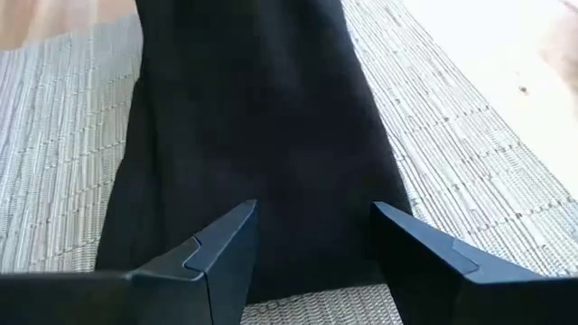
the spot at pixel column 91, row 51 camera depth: 22cm
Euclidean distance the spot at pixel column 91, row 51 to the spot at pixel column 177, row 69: 11cm
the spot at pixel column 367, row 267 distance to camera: 12cm
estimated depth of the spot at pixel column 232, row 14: 18cm
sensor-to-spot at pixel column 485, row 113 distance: 15cm
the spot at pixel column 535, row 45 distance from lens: 17cm
